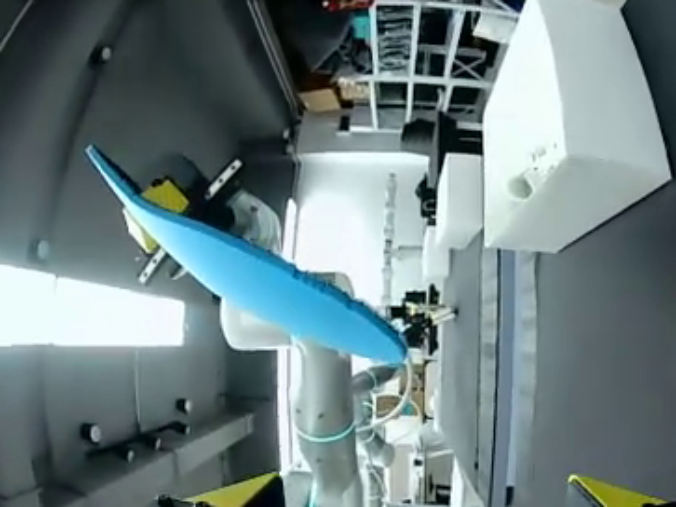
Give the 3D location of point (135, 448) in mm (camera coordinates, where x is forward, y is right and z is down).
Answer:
(2720, -1827, 1481)

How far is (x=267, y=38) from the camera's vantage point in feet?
12.856

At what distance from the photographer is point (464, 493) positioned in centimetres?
207.8

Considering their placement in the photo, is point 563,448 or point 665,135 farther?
point 563,448

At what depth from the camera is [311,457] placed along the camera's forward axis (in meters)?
0.555

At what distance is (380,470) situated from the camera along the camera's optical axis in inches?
63.98

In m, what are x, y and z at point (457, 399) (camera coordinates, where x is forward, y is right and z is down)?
(1.741, 0.572, 0.707)

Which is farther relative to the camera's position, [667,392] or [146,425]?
[146,425]

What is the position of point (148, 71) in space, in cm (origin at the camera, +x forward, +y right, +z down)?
(305.1, -181.5, -173.9)

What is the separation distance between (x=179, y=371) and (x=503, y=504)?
3.717 meters

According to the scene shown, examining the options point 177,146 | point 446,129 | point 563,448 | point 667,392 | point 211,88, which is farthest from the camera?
point 211,88

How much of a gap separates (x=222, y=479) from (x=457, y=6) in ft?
19.119

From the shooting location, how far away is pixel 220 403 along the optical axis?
15.575 feet

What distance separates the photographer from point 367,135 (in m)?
5.082

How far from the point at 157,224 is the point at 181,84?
420.9 cm

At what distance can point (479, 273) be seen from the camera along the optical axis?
1.406 m

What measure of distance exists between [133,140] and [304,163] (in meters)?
2.658

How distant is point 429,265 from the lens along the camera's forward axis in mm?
2514

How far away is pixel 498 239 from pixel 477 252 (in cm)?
87.4

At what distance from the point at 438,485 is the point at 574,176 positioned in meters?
4.303

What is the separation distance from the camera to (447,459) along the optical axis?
3791 mm

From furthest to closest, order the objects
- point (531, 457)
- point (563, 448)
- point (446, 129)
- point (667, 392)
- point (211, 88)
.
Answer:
point (211, 88), point (446, 129), point (531, 457), point (563, 448), point (667, 392)
